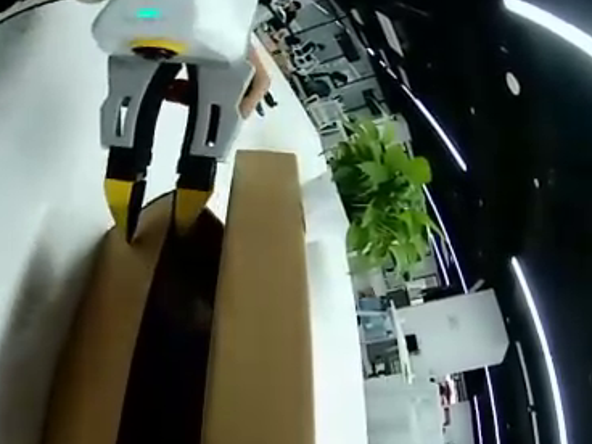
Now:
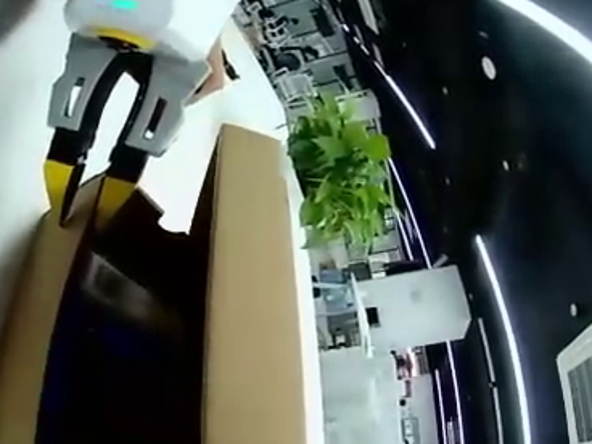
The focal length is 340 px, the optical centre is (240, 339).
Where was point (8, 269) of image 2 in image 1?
[71, 287]
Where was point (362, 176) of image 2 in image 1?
[404, 200]
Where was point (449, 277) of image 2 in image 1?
[486, 301]
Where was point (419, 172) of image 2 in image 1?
[452, 195]
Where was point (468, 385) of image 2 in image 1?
[507, 412]
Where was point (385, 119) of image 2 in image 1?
[415, 143]
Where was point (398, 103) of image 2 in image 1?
[427, 126]
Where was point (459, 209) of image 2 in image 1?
[492, 231]
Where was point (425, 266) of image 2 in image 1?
[462, 291]
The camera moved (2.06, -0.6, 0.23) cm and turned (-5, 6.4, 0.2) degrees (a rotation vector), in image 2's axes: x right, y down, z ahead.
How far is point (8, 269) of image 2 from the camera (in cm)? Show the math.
In image 1: (71, 287)
Lens distortion: too large to triangulate
Depth ≈ 21.1 cm
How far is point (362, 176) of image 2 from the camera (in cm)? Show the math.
In image 1: (404, 200)
Lens distortion: too large to triangulate
Depth ≈ 59.4 cm
